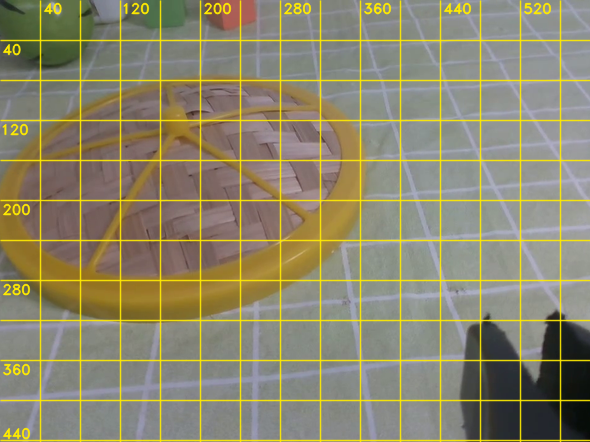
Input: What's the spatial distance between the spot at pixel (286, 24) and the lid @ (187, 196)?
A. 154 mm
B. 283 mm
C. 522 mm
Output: B
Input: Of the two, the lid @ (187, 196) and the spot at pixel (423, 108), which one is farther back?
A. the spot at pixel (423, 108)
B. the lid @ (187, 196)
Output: A
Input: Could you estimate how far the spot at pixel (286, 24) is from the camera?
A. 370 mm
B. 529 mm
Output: B
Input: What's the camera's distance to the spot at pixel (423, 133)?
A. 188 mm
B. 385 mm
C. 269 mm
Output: B
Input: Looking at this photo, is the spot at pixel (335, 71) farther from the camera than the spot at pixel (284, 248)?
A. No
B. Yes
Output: B
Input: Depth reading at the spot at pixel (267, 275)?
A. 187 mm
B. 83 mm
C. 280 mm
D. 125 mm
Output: C
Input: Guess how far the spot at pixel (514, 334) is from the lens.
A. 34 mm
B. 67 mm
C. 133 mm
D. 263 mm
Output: D
